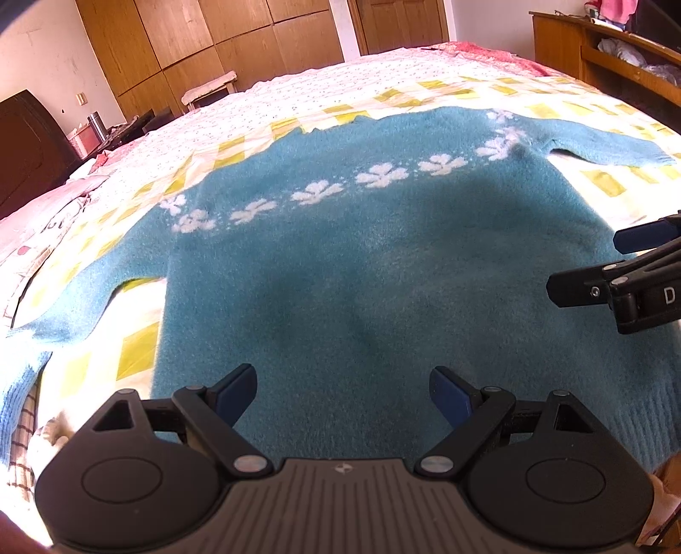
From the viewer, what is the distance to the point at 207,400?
9.9 cm

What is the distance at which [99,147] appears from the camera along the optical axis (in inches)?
42.32

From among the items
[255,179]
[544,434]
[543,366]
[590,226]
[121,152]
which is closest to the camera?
[544,434]

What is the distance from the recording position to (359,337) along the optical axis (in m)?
0.21

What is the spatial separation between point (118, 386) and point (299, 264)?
0.21 meters

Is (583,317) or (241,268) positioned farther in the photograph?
(241,268)

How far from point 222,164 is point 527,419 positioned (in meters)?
0.54

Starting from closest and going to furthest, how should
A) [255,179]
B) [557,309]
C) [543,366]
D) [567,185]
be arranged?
[543,366], [557,309], [567,185], [255,179]

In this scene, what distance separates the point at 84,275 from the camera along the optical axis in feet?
1.06

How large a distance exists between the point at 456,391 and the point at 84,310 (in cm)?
41.6

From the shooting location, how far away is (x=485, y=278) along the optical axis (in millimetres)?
214

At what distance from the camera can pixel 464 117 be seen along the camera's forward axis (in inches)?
14.71

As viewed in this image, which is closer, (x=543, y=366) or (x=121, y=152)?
(x=543, y=366)

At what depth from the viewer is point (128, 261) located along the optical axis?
295 mm

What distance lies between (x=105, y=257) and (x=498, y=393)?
43.7cm

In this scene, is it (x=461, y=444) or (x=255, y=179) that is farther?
(x=255, y=179)

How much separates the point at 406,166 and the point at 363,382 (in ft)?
0.83

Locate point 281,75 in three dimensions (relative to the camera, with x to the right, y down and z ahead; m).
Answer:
(-0.444, -1.579, 1.841)

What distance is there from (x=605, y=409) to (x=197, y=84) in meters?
2.53

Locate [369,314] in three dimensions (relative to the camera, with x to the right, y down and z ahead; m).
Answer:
(0.018, 0.012, 0.216)

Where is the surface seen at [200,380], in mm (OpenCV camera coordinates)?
(-104, 61, 210)

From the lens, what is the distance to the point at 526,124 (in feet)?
1.06

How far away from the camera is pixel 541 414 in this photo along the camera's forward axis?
0.07 metres
